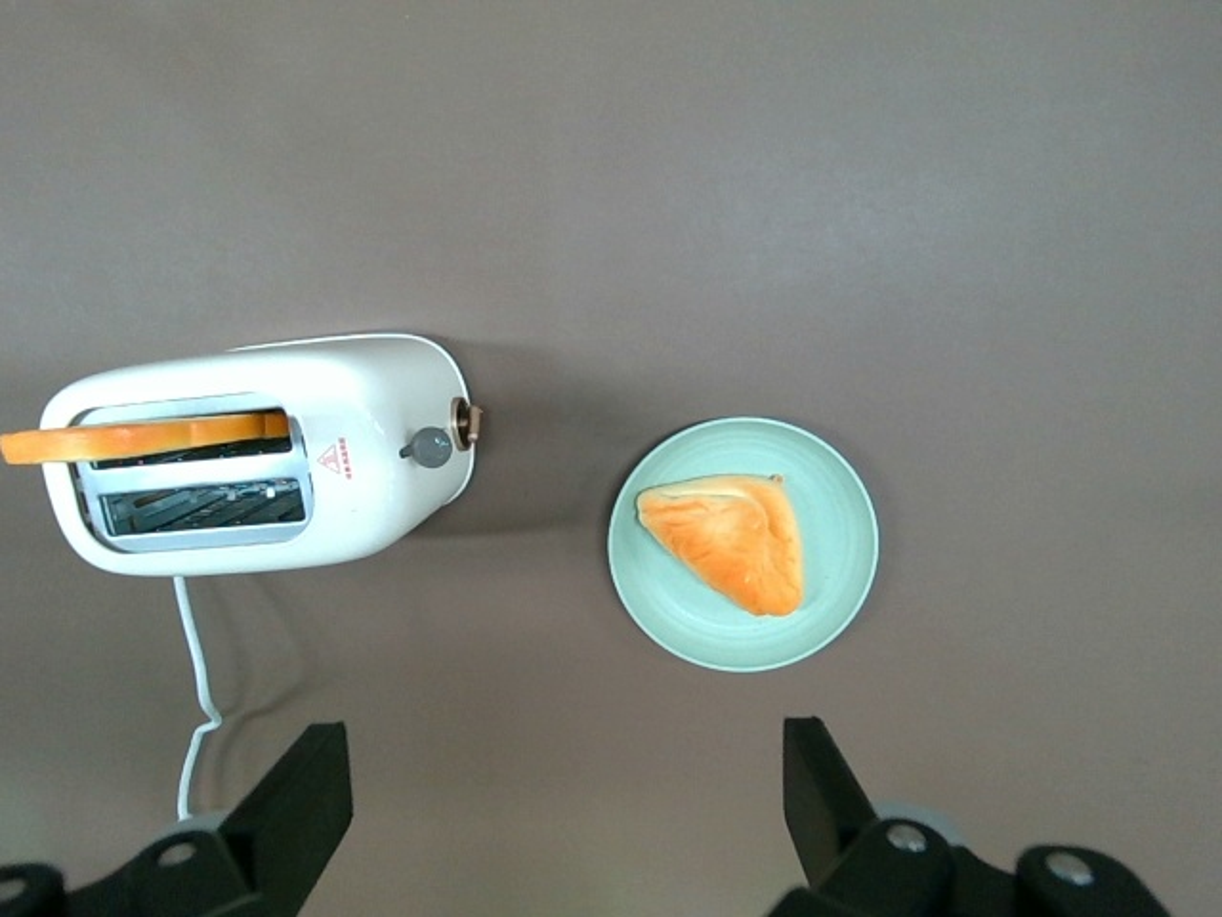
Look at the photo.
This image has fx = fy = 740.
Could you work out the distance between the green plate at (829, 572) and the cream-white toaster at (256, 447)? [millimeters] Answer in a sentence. As the crow flies, the green plate to the cream-white toaster is 405 millimeters.
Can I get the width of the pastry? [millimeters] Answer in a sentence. To grasp the pastry, the gripper must open about 100 millimeters.
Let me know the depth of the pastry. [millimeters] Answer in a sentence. The pastry appears at a camera distance of 522 millimeters.
